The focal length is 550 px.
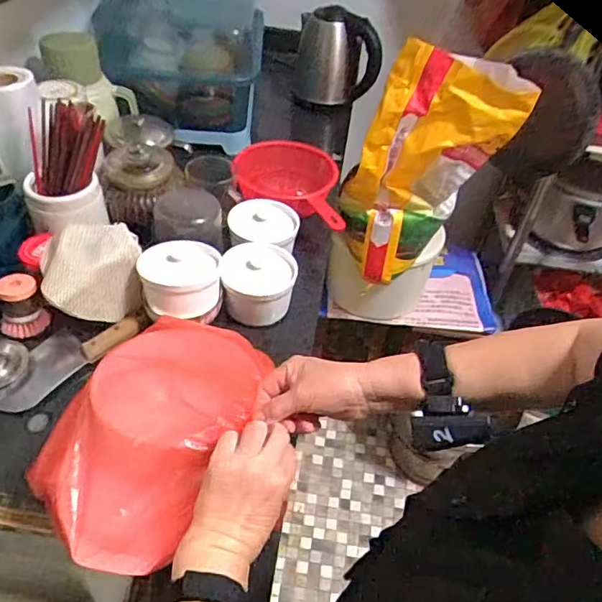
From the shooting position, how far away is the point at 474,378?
502mm

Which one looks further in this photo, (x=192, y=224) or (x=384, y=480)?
(x=384, y=480)

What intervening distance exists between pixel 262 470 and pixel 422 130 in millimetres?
759

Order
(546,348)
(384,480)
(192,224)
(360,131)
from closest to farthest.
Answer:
(546,348) < (192,224) < (360,131) < (384,480)

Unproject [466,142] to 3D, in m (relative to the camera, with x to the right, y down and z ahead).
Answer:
(0.307, -0.294, 1.015)

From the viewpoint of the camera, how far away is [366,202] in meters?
1.127

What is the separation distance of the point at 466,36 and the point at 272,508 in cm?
128.4

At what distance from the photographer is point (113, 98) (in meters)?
0.901

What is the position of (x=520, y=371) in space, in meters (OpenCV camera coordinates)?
(0.198, 0.064, 0.494)

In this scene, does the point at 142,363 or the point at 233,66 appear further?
the point at 233,66

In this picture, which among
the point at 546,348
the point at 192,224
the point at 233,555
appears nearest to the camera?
the point at 233,555

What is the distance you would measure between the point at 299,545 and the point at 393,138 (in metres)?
0.972

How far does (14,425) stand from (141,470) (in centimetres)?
26.6

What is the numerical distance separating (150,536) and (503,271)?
128.5 centimetres

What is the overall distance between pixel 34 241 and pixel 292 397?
1.476 feet

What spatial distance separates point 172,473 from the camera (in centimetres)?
51.2

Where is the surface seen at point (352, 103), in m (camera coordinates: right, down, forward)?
(0.116, -0.446, 1.238)

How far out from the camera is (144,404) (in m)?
0.546

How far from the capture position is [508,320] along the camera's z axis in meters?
1.413

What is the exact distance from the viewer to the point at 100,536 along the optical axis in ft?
1.623

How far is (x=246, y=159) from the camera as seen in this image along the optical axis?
0.994 meters

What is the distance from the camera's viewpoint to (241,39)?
1.142 m
